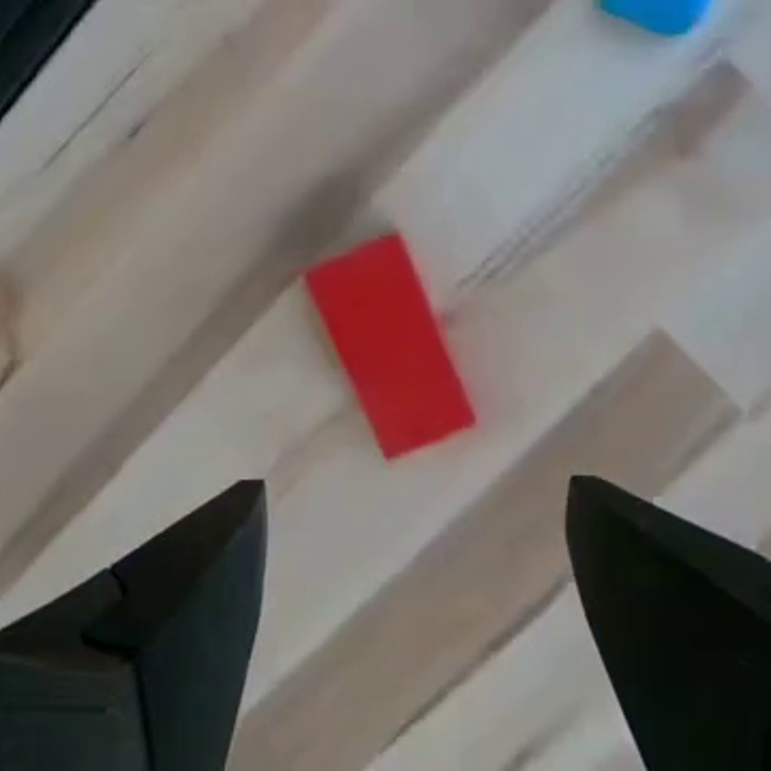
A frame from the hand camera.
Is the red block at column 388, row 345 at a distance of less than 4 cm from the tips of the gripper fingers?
No.
